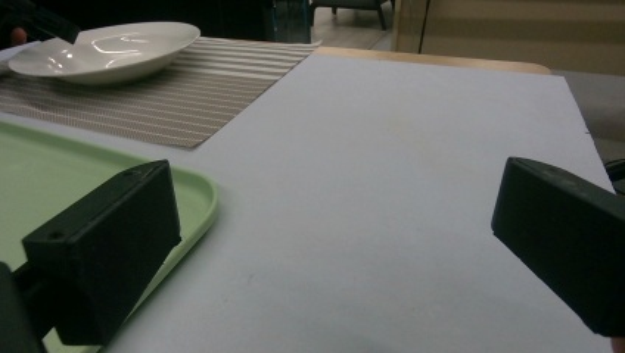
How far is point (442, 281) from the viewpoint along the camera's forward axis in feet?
0.504

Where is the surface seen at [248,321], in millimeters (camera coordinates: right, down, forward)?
(-29, 66, 144)

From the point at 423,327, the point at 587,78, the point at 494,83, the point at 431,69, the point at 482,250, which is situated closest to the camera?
the point at 423,327

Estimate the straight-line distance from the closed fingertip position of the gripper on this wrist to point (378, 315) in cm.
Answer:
6.7

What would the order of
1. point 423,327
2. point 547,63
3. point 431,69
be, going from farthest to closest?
point 547,63 > point 431,69 > point 423,327

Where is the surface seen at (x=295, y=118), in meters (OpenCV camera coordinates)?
(-0.015, -0.053, 0.293)

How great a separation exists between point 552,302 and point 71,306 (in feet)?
0.575

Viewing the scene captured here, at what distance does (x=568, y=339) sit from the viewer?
0.423 feet

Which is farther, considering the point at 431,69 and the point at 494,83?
the point at 431,69

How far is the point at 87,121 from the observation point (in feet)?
1.017

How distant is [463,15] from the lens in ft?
4.166

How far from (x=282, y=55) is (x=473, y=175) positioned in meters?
0.315

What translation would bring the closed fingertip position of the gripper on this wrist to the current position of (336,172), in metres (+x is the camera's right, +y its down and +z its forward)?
(0.009, -0.009, 0.115)

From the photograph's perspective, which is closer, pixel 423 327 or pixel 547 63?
pixel 423 327

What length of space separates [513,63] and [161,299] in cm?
48.8

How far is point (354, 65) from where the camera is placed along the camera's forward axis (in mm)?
395

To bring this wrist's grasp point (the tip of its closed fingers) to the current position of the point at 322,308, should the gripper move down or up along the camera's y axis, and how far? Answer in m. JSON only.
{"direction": "down", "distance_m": 0.054}

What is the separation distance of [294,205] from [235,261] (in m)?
0.051

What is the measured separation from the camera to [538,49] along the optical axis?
1255mm

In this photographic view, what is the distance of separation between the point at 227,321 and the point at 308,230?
65mm

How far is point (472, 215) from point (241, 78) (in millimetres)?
294

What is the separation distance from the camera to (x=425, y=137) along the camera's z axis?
0.256m

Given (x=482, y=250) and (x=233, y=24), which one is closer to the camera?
(x=482, y=250)

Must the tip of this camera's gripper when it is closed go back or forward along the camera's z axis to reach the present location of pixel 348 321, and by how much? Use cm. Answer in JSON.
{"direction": "forward", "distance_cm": 2.9}

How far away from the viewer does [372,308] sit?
14.5 cm

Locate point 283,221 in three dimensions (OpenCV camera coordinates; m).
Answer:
(-0.017, 0.027, 0.192)

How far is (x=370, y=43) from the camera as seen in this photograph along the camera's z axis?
272.7 centimetres
